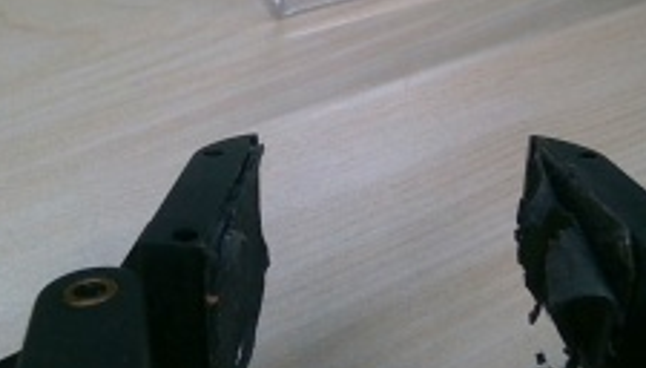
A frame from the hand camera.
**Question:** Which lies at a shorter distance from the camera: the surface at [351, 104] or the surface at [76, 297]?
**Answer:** The surface at [76, 297].

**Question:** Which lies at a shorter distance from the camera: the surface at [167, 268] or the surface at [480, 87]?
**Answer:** The surface at [167, 268].

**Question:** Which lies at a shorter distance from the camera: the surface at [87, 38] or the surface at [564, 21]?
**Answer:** The surface at [87, 38].

